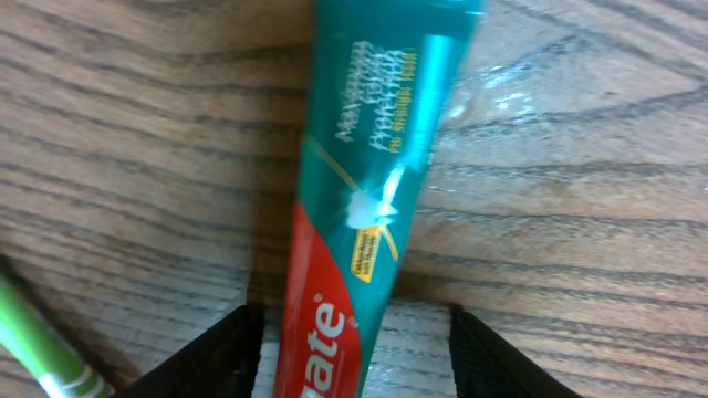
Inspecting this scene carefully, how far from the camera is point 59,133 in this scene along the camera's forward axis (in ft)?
0.282

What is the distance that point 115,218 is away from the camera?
91mm

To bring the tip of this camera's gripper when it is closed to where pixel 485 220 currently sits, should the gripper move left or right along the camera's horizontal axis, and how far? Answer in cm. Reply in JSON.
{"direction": "right", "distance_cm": 3.4}

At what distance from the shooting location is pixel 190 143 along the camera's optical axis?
86 millimetres

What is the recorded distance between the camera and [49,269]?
0.094 metres

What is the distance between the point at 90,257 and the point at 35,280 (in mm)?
17

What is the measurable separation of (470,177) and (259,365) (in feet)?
0.253

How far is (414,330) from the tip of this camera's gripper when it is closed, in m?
0.017

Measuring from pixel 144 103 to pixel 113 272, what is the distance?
46mm

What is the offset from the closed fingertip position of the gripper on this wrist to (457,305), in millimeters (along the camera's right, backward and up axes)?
(28, -1, 5)

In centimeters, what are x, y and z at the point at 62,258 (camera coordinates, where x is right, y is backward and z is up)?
(-7.7, -9.3, -1.5)

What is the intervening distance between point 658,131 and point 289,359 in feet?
0.335

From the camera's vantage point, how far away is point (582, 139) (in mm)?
85

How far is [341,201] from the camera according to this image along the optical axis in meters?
0.071

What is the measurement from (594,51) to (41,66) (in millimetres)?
127

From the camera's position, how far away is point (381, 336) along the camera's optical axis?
98mm

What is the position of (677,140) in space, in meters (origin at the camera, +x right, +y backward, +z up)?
(0.077, -0.085, 0.014)

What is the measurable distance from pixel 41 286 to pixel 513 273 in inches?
4.95

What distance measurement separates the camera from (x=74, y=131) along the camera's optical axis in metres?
0.086

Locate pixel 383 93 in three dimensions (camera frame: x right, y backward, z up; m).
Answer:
(0.005, -0.067, 0.020)

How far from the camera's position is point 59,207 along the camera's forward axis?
0.090 meters
